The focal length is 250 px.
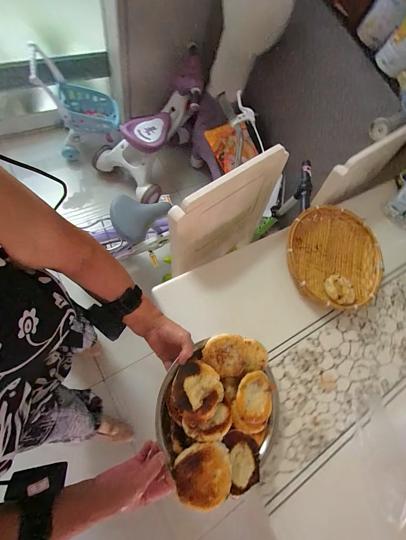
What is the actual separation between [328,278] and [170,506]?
1444 millimetres

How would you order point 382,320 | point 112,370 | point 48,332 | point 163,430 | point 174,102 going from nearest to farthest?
point 48,332, point 163,430, point 382,320, point 112,370, point 174,102

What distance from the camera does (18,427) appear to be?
0.314 metres

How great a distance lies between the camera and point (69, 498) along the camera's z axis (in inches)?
14.47

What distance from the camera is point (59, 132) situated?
4.301 feet

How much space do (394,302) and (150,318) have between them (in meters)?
0.712

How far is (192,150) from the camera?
1.433 m

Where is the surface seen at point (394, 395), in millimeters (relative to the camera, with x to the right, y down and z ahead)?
(483, 317, 638)

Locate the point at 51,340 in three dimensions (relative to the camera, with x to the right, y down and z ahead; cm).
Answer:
(-19.1, 8.9, 32.0)

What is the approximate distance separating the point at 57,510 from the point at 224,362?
1.081 ft

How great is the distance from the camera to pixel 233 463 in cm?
47.0

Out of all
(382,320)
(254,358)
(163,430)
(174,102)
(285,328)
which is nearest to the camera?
(163,430)

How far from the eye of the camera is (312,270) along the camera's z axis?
27.90 inches

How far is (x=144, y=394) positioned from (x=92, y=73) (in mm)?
1702

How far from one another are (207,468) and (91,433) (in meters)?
0.774

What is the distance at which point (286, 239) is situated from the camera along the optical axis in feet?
2.186

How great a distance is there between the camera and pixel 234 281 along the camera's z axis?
64.7 centimetres

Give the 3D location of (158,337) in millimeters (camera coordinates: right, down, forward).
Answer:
(-84, 128, 483)

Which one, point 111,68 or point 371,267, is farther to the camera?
point 111,68

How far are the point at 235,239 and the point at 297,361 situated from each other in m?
0.404

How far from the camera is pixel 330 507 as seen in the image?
0.581 metres

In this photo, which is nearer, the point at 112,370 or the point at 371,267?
the point at 371,267
